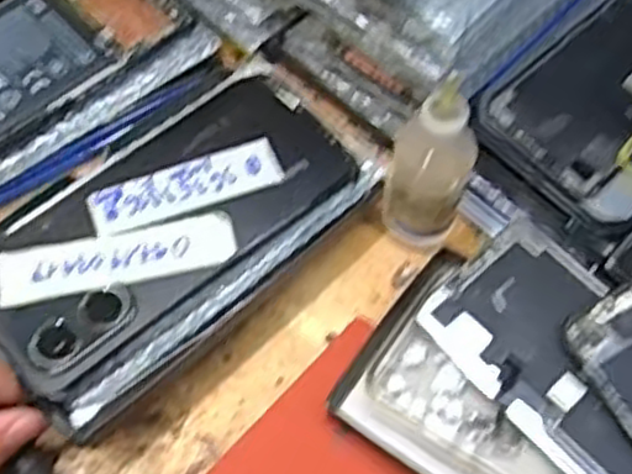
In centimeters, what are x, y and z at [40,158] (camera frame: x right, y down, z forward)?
(-13.0, -3.7, 41.9)

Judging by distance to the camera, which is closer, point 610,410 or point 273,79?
point 610,410

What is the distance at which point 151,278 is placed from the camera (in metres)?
0.36

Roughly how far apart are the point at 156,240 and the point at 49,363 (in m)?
0.07

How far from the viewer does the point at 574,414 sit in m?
0.36

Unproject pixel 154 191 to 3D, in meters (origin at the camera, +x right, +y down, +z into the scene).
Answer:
(-0.070, -0.020, 0.384)

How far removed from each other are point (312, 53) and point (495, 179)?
0.11 meters

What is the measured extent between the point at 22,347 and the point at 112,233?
59mm

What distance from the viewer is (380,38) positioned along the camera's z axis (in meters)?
0.38

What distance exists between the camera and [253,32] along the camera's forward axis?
45.2 cm

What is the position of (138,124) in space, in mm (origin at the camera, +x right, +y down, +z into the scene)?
(-87, -56, 434)

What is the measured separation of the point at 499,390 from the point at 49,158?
0.23 meters

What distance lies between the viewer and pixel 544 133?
407 mm

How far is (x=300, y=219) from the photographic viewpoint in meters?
0.39

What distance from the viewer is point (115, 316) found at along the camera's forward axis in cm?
35.5

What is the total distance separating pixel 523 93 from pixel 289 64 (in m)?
0.13

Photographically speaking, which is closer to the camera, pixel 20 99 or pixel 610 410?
pixel 610 410

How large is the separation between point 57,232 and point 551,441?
0.23 meters

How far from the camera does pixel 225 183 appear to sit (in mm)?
385

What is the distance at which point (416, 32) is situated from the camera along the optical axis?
1.183 feet
